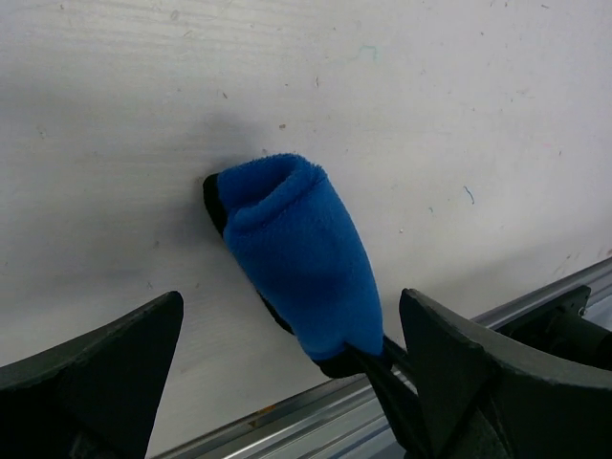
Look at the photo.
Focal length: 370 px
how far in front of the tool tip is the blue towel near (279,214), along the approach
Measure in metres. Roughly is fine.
0.03

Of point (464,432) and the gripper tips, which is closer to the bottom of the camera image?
point (464,432)

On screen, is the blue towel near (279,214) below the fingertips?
no

